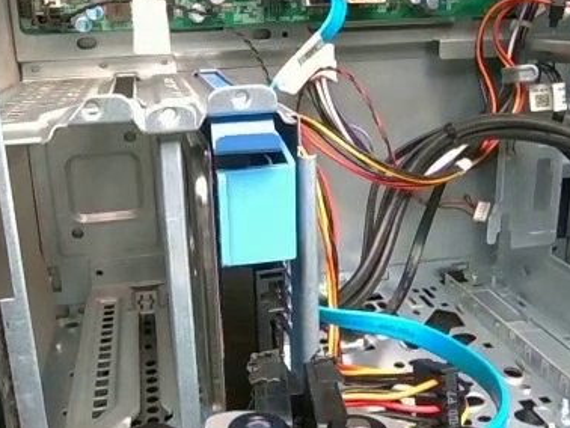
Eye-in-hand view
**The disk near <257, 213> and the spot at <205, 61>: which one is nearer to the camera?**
Looking at the disk near <257, 213> and the spot at <205, 61>, the camera sits closer to the disk near <257, 213>.

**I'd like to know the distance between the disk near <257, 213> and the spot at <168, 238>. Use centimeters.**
The actual distance between the disk near <257, 213> and the spot at <168, 238> is close to 2.5 centimeters.

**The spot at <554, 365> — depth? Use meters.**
Along the camera's viewing axis, the spot at <554, 365> is 0.268 meters out.

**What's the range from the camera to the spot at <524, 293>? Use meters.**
From the viewpoint of this photo, the spot at <524, 293> is 0.344 meters away.

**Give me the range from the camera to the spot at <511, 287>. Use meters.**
The spot at <511, 287> has a depth from the camera of 0.355 meters.

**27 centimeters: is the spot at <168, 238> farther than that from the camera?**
no

